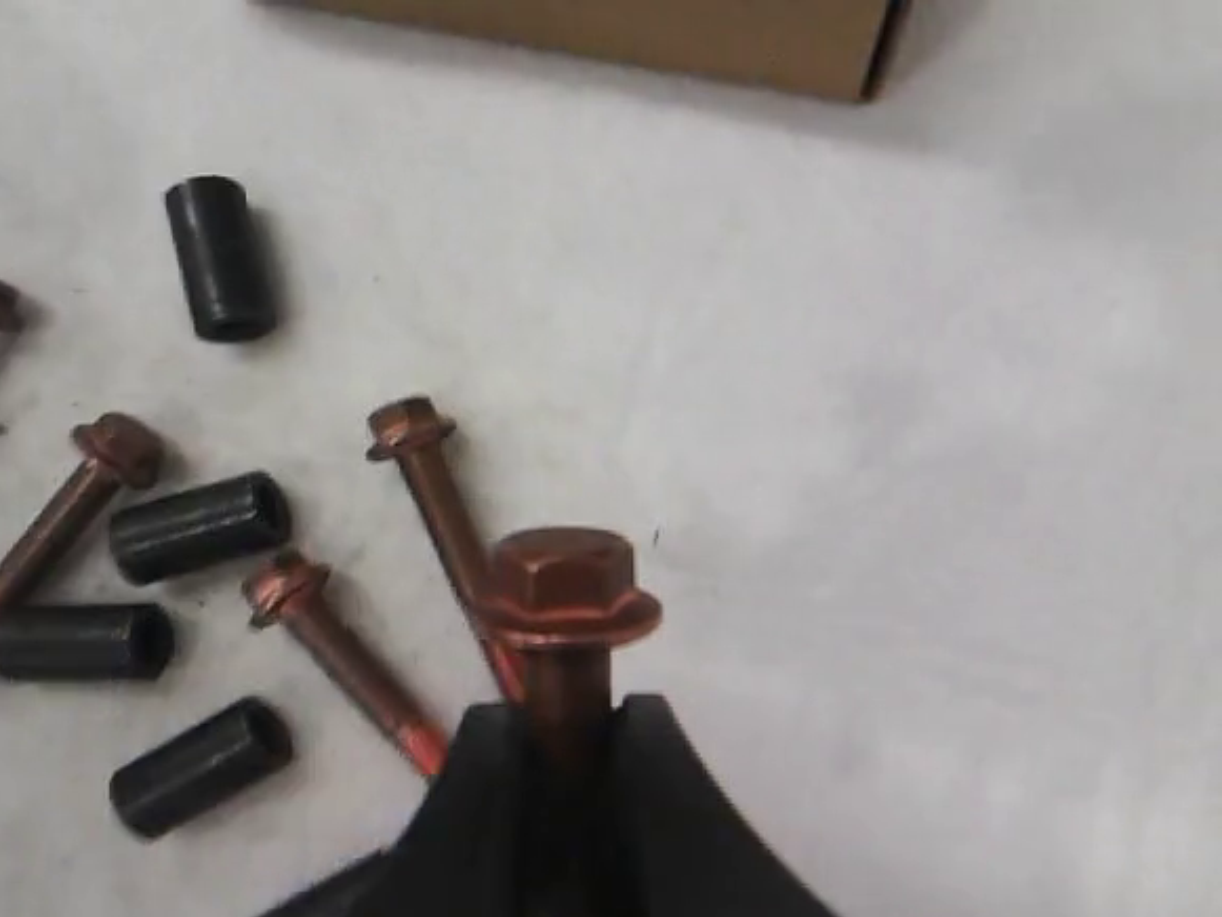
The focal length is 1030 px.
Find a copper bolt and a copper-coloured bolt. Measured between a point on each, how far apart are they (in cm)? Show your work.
Copper bolt: pixel (284, 594), depth ≈ 21.5 cm
Copper-coloured bolt: pixel (564, 600), depth ≈ 9.9 cm
Difference in the image plane ≈ 6.0 cm
Depth difference = 21.5 - 9.9 = 11.6 cm
Total distance = √(difference in the image plane² + depth difference²) = √(6.0² + 11.6²) = 13.1 cm
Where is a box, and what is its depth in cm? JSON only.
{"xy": [812, 47], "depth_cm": 20.7}
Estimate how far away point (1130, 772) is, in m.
0.196
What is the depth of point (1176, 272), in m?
0.203
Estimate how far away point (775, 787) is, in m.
0.209
